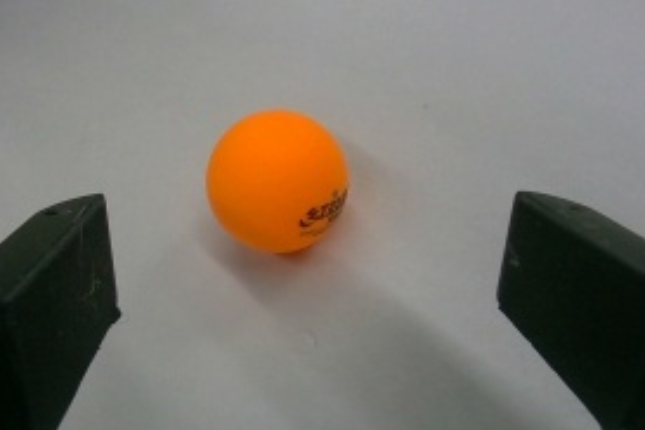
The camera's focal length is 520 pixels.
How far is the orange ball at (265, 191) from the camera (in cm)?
13.5
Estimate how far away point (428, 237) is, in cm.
14.7
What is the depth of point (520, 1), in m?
0.186
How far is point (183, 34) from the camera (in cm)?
22.3
